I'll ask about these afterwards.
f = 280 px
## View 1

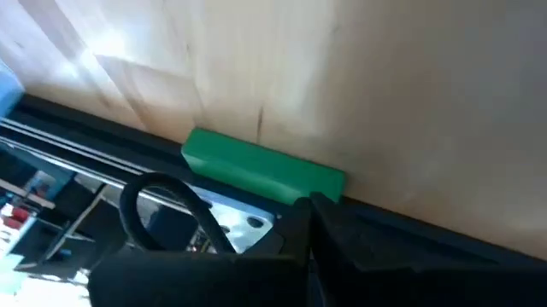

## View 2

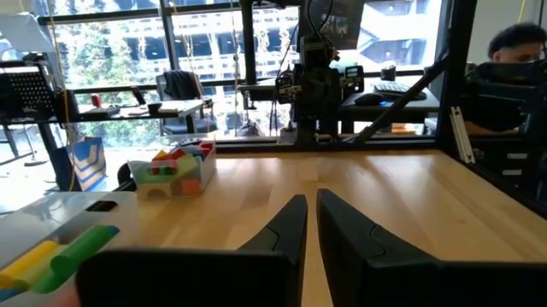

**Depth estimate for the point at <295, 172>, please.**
The point at <295, 172> sits about 625 millimeters away.

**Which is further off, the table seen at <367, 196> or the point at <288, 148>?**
I think the point at <288, 148>.

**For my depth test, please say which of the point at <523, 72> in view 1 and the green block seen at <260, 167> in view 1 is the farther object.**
I think the green block seen at <260, 167> in view 1.

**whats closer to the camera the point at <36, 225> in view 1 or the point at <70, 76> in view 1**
Pretty sure it's the point at <70, 76> in view 1.

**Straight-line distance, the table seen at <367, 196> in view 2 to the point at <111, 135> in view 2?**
Close to 3518 millimeters.

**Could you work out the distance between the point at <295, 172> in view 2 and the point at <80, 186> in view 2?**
2815 millimeters or so.

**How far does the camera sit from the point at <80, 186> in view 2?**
It's roughly 2648 millimeters from the lens.

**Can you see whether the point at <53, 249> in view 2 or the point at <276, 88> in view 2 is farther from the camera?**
The point at <276, 88> in view 2 is further.

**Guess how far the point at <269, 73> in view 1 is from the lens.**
Maybe 90 millimeters.

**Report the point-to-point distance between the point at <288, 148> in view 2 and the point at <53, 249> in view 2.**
My estimate is 542 millimeters.

